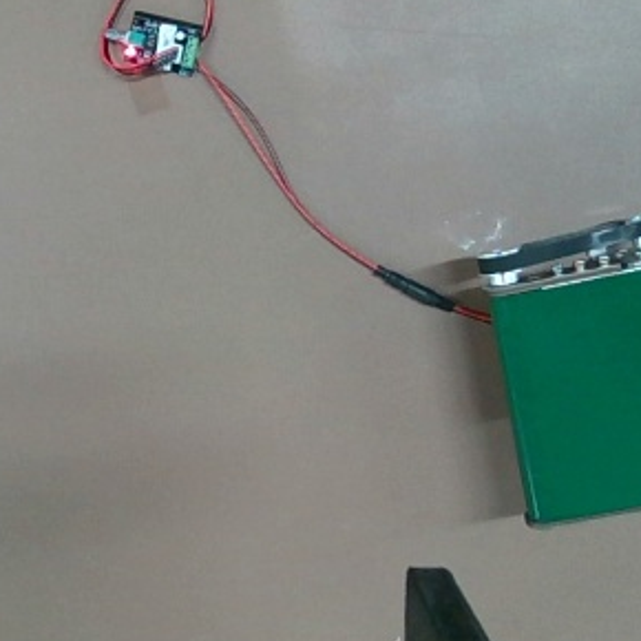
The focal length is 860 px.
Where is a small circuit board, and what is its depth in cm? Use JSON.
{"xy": [153, 36], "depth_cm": 58.3}
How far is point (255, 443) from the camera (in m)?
0.62
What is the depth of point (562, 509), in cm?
54.1
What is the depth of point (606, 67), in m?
0.58
